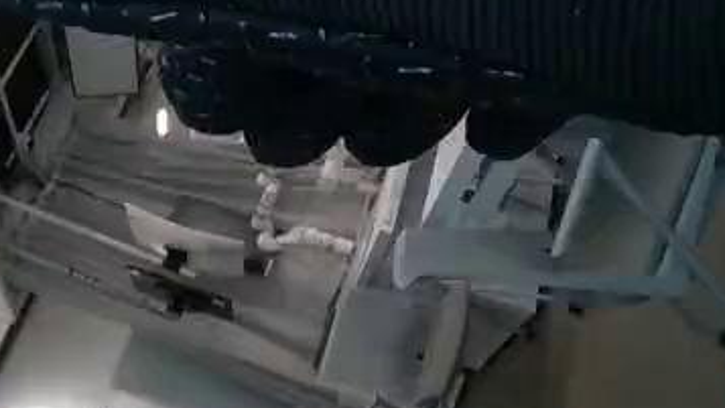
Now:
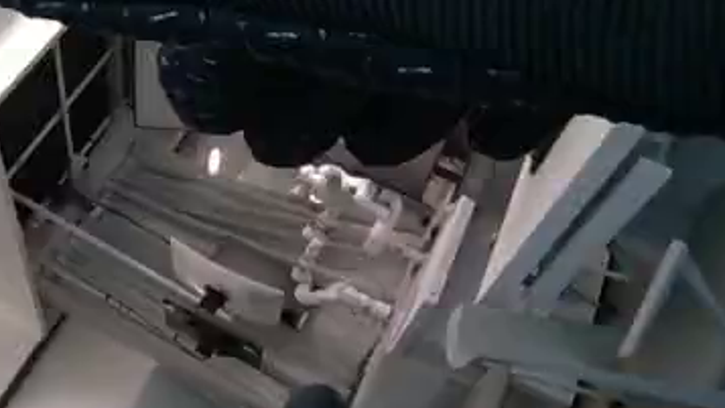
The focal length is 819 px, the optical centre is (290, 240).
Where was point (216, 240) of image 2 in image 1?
[171, 200]
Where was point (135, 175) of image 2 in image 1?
[82, 146]
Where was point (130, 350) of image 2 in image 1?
[103, 319]
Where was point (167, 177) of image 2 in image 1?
[114, 143]
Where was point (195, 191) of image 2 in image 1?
[145, 154]
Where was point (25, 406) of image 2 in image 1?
[7, 390]
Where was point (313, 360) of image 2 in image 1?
[283, 304]
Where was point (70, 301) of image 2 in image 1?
[35, 280]
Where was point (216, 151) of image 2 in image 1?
[163, 112]
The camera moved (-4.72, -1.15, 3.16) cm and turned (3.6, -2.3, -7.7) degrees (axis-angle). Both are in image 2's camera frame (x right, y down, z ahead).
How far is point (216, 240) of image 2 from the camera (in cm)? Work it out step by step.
In image 1: (171, 200)
Lens distortion: small
Corrected for the turn = (171, 200) rotated by (-3.6, 2.3, 7.7) degrees = (207, 238)
Parallax in x = 207 - 216 = -9 px, too small to triangulate
Depth by eye ≈ 502.1 cm
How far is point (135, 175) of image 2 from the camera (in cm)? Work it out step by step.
In image 1: (82, 146)
Lens distortion: small
Corrected for the turn = (82, 146) rotated by (-3.6, 2.3, 7.7) degrees = (129, 174)
Parallax in x = 129 - 135 = -6 px, too small to triangulate
Depth by eye ≈ 520.4 cm
